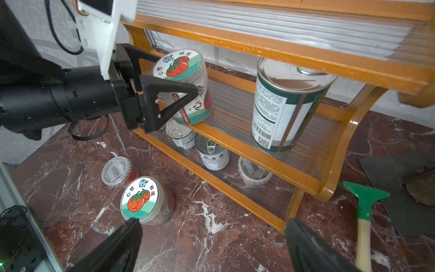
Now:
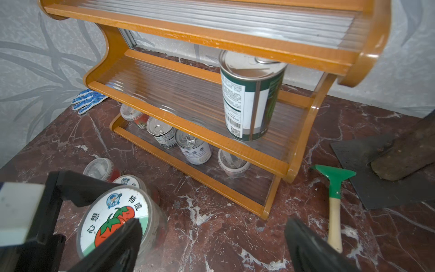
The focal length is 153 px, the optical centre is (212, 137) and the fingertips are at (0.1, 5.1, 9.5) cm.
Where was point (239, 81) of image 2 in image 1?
[280, 92]
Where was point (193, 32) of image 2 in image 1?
[233, 38]
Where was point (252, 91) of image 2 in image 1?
[294, 104]
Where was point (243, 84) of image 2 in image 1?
[285, 96]
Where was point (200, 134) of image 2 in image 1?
[223, 141]
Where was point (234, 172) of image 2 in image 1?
[255, 183]
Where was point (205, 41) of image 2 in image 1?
[246, 49]
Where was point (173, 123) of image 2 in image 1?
[196, 128]
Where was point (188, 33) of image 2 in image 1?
[228, 40]
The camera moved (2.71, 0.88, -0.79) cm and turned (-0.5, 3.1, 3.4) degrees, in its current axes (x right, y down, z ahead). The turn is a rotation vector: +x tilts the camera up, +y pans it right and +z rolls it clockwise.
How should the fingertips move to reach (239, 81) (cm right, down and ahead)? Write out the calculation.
In image 1: (280, 92)
Lens distortion: small
Corrected for the turn = (280, 92) rotated by (0.5, -3.1, -3.4) degrees = (268, 88)
Disparity in x = 268 - 239 = 29 px
Pixels from centre = 268 - 212 = 56 px
Depth = (focal length × move right - pixels from centre × move ahead) / disparity = (153 × 2.71 - 56 × (-0.79)) / 29 = (414.63 - (-44.24)) / 29 = 458.87 / 29 = 15.8 cm
Right of the camera ≈ 2.8 cm
Down from the camera ≈ -5.4 cm
Offset = (right, down, depth) - fingertips = (2.8, -5.4, 15.8) - (0.1, 5.1, 9.5) = (2.7, -10.5, 6.3) cm
Between the fingers? no
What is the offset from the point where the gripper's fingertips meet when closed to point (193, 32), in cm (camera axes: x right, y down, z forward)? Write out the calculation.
In image 1: (233, 38)
Lens distortion: small
Corrected for the turn = (233, 38) rotated by (0.5, -3.1, -3.4) degrees = (219, 36)
Disparity in x = 219 - 193 = 26 px
Pixels from centre = 219 - 212 = 7 px
Depth = (focal length × move right - pixels from centre × move ahead) / disparity = (153 × 2.71 - 7 × (-0.79)) / 26 = (414.63 - (-5.53)) / 26 = 420.16 / 26 = 16.2 cm
Right of the camera ≈ -2.0 cm
Down from the camera ≈ -10.4 cm
Offset = (right, down, depth) - fingertips = (-2.0, -10.4, 16.2) - (0.1, 5.1, 9.5) = (-2.1, -15.5, 6.7) cm
Between the fingers? no
